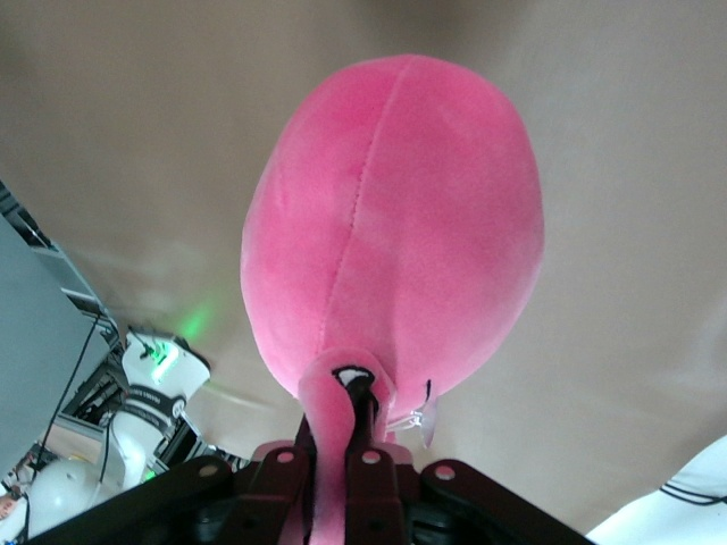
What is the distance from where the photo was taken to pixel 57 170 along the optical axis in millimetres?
688

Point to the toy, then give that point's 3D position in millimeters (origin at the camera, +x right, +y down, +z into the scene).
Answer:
(392, 217), at (9, -20, 148)

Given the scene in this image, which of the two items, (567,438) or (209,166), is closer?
(209,166)

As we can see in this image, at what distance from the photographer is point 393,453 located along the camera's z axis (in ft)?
0.427

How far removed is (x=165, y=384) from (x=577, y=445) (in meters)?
0.846

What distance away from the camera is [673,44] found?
312 mm

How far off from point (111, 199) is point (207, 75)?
0.344 m

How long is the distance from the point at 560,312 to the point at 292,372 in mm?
491

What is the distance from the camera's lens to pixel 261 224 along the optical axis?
0.164m

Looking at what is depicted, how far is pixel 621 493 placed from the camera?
85.5 cm

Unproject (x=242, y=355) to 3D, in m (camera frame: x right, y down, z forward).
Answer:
(-0.274, 0.173, 0.969)

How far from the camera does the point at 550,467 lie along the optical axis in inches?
34.34

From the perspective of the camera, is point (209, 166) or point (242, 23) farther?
point (209, 166)

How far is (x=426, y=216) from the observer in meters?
0.149

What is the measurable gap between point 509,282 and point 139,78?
512 millimetres

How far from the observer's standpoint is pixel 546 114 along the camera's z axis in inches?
14.81

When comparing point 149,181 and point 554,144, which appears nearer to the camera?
point 554,144

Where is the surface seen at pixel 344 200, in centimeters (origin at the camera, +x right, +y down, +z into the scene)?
(-0.8, -2.6, 15.0)
